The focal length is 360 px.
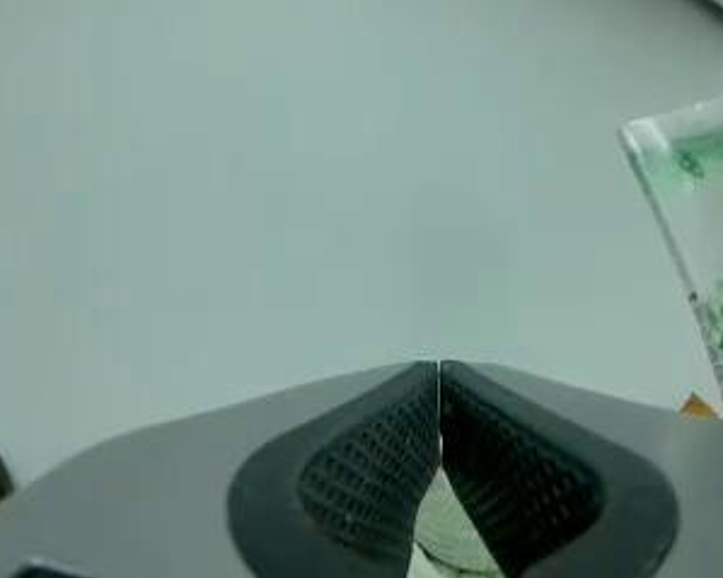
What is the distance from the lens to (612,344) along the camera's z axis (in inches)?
35.19

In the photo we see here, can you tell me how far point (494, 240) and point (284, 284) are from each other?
0.49 metres

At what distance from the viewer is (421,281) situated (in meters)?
0.81

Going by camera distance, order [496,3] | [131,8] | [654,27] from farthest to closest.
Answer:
[654,27] → [496,3] → [131,8]

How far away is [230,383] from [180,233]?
309 mm

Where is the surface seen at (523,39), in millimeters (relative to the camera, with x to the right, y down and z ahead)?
(489, -758, 879)

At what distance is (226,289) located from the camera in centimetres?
74.7

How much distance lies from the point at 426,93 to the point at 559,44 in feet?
1.89

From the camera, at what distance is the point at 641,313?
36.06 inches

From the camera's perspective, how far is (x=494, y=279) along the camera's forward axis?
838 mm

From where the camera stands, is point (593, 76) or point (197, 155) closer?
point (197, 155)

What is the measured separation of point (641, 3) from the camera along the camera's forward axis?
100.7 cm

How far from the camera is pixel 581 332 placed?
87.7 cm

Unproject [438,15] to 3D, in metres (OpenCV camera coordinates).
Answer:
(0.197, -0.768, 0.831)

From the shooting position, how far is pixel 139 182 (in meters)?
0.72

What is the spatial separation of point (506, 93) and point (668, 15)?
4.293ft

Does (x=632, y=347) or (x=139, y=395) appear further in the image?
(x=632, y=347)

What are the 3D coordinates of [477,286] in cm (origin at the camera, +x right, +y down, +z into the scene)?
(26.4, 0.1, 83.1)

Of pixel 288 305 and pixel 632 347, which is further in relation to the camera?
pixel 632 347

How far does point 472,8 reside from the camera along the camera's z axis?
0.85 meters

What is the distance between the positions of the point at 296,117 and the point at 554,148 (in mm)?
709

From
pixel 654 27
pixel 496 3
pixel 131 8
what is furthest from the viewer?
pixel 654 27

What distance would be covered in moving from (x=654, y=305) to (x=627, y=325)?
0.14 m
